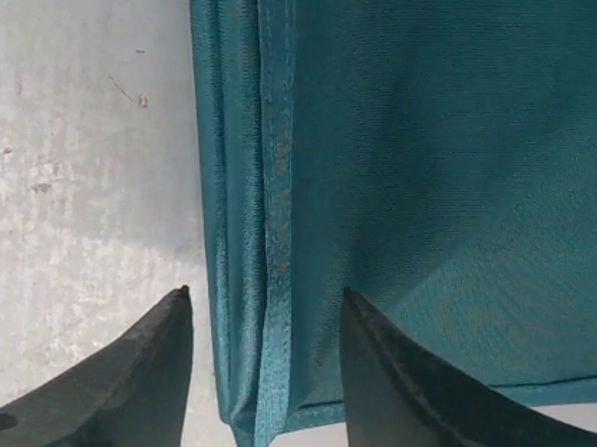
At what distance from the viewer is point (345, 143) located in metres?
0.147

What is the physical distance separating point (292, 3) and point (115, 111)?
4.9cm

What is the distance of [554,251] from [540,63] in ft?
0.169

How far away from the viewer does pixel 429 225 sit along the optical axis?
0.524 feet

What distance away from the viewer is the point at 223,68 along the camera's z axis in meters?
0.125

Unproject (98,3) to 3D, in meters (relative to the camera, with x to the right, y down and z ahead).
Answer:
(-0.042, -0.046, 0.128)

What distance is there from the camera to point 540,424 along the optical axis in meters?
0.078

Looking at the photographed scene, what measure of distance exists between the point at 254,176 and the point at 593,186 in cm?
8.8

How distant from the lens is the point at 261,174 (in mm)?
131

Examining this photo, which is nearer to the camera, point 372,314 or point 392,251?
point 372,314

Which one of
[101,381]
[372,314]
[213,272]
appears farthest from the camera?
[213,272]

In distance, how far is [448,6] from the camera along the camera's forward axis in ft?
0.444

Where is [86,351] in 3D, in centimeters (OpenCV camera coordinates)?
(-6.0, 3.6, 17.2)

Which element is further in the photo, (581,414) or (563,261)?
(581,414)

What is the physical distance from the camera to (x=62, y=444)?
0.063 metres

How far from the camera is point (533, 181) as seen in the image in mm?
156

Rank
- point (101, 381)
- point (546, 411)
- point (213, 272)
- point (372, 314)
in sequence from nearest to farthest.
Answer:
point (101, 381) → point (372, 314) → point (213, 272) → point (546, 411)

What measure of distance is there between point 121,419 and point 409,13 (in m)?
0.102

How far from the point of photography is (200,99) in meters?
0.134

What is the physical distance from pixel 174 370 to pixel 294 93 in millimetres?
65

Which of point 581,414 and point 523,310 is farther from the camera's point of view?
point 581,414

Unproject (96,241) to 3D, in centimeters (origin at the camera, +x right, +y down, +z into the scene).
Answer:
(-5.1, 0.5, 15.5)

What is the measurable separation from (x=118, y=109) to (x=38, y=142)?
0.021 metres
